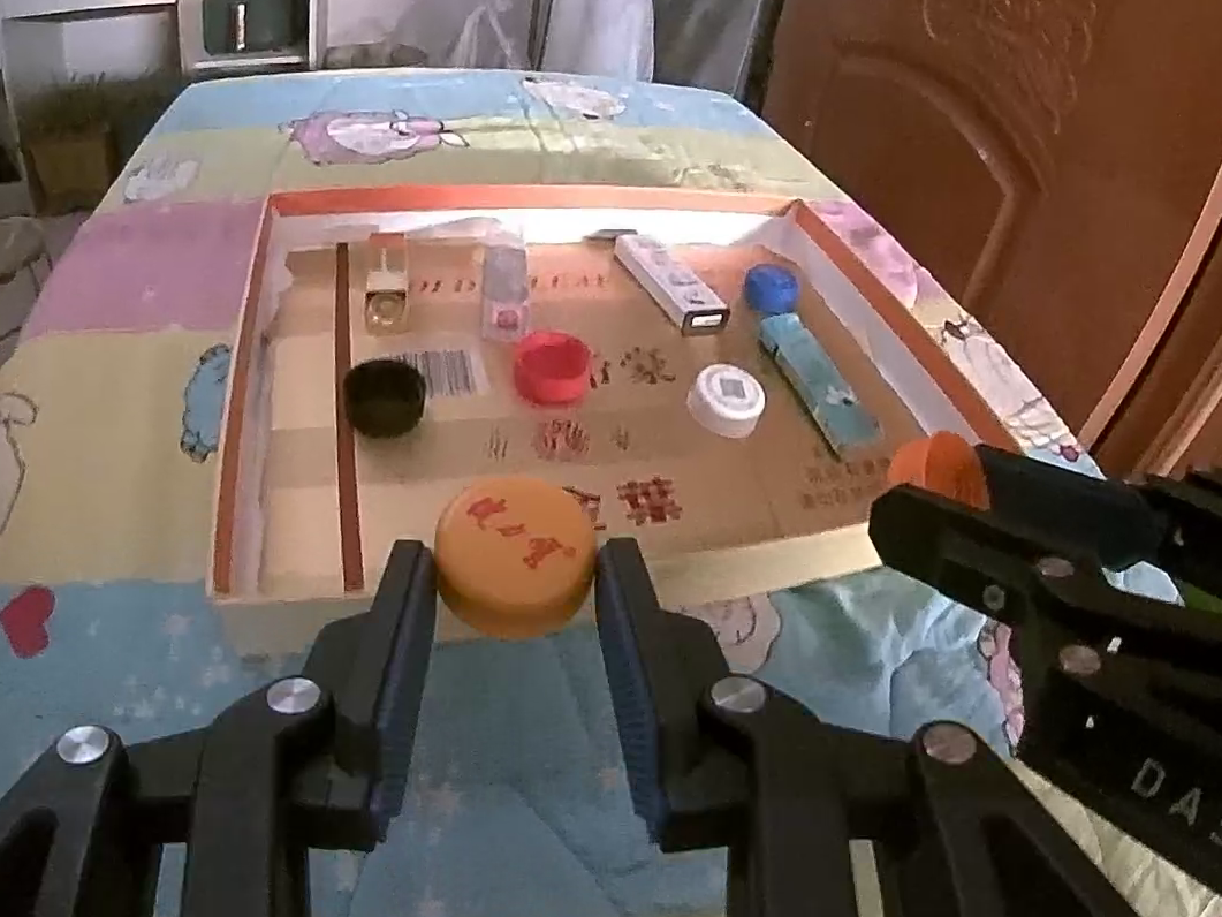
[request] Relative to the black cap @ (386, 398), is steering to the left a move toward or away from it?
A: away from
B: toward
[reply] B
[request] Could the gripper sweep through the whole left half of the photo and hit the black cap @ (386, 398)?
A: yes
B: no
[reply] A
